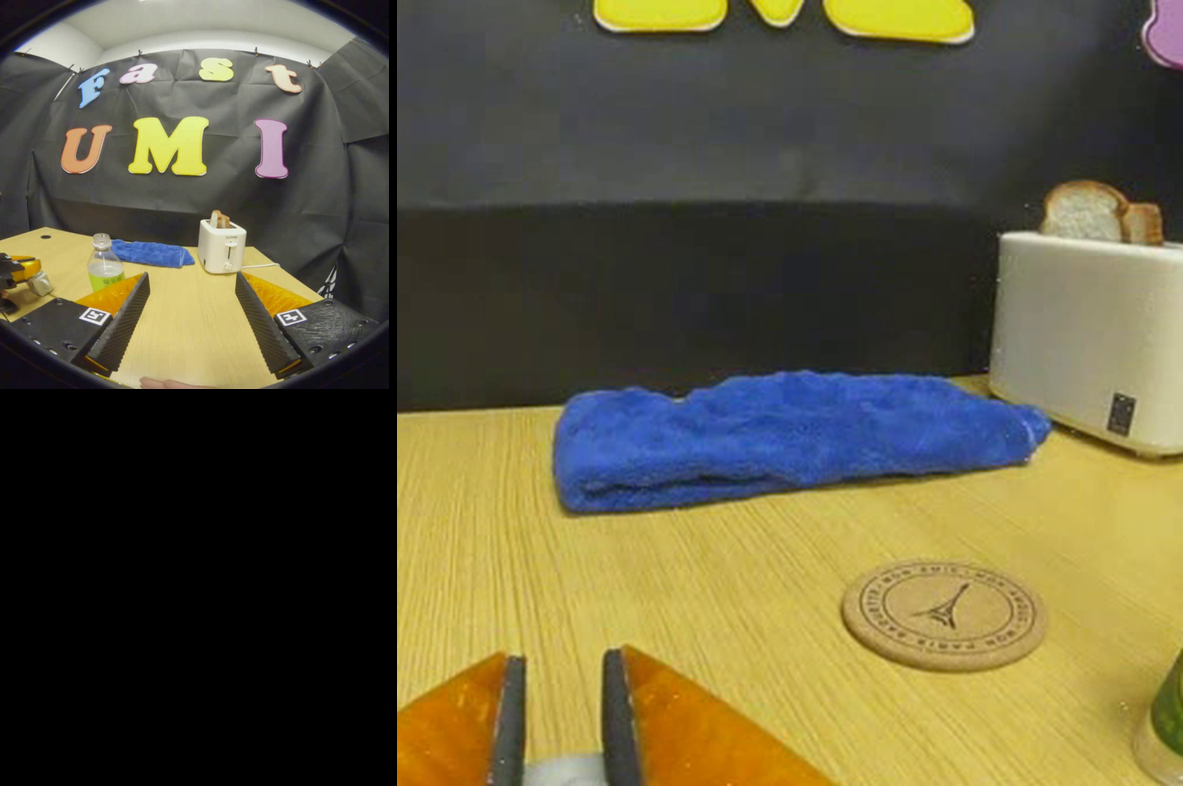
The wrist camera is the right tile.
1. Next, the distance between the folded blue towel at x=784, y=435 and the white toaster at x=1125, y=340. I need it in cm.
That's roughly 24.9cm.
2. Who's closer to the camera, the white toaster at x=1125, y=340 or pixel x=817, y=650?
The nearer one is pixel x=817, y=650.
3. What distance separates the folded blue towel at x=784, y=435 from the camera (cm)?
It's 46.1cm away.
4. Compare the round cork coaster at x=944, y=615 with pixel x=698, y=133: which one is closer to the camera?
The round cork coaster at x=944, y=615 is the nearer one.
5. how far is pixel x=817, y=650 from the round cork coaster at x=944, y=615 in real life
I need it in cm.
Around 5.9cm.
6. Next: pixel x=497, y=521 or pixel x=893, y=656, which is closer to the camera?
That's pixel x=893, y=656.
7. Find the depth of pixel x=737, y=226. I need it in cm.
The camera is 57.9cm from pixel x=737, y=226.
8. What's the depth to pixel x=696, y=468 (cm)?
About 40.9cm.
